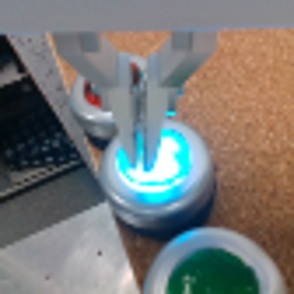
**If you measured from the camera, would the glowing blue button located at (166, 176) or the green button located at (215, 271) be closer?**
the green button

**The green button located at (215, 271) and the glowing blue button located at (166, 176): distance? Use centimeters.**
5.6 cm

